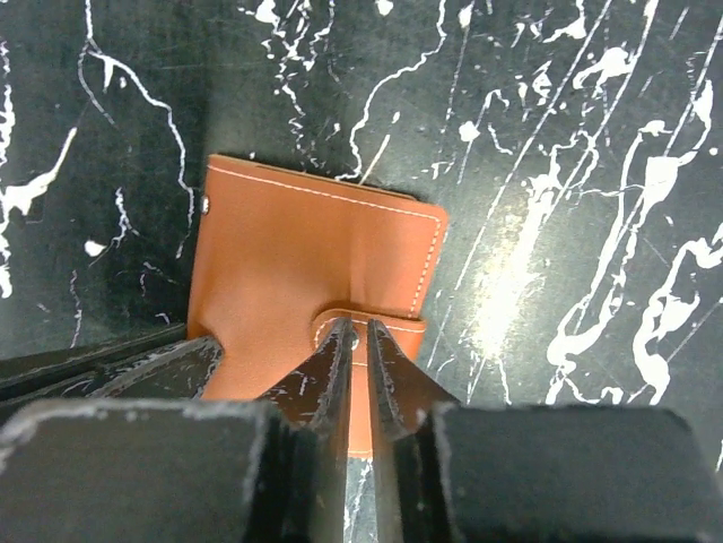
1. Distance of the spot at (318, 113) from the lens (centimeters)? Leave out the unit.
14.7
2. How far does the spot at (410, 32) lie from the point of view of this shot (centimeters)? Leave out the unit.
14.3
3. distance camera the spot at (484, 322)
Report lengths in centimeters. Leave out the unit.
18.0
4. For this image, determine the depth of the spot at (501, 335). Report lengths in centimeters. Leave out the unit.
18.3
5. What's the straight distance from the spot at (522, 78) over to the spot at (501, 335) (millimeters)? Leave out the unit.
98
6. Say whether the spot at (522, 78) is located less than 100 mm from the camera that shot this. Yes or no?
No.
